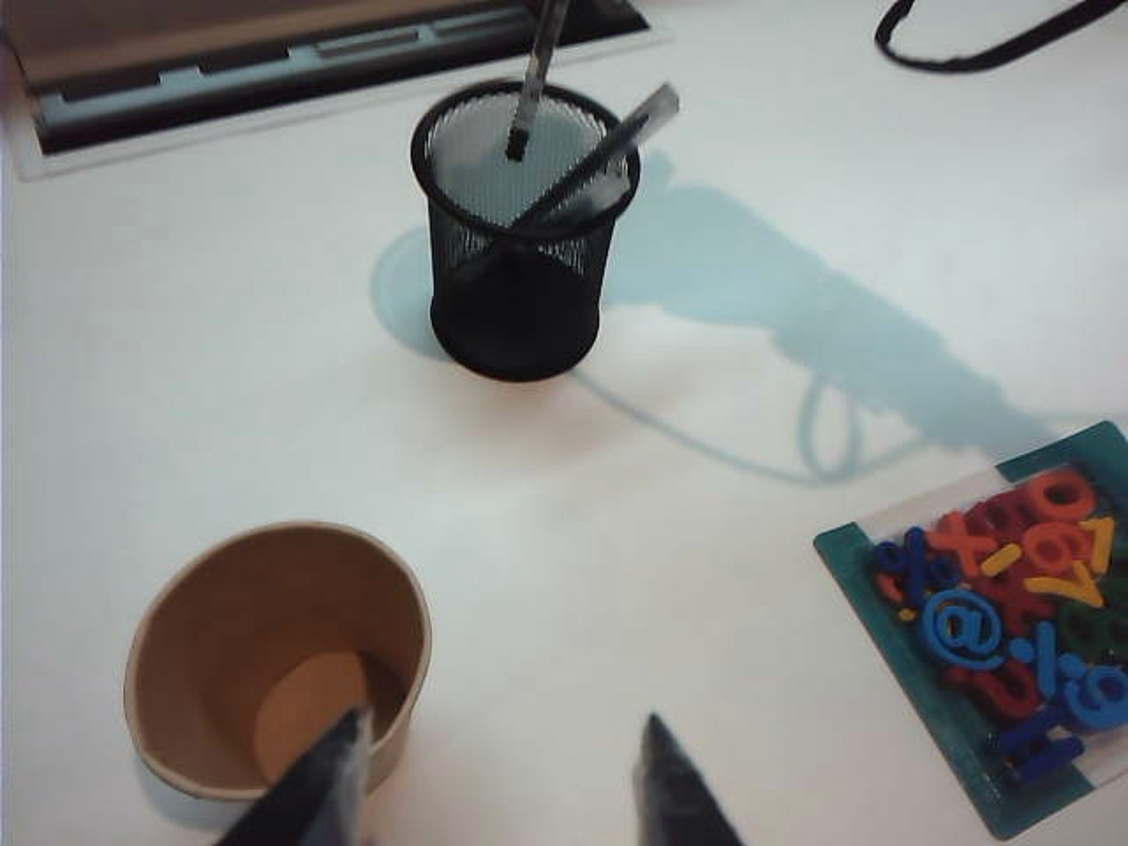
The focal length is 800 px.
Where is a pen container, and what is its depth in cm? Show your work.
Location: (520, 245)
Endpoints: (430, 230), (612, 230)
Size in the image = 612 - 430 = 182 px
Physical size ~ 7.3 cm
Depth = focal length * physical size / size in the image = 800 * 7.3 / 182 = 32.1 cm
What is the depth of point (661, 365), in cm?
39.2
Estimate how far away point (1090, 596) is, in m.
0.336
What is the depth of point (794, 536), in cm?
35.0
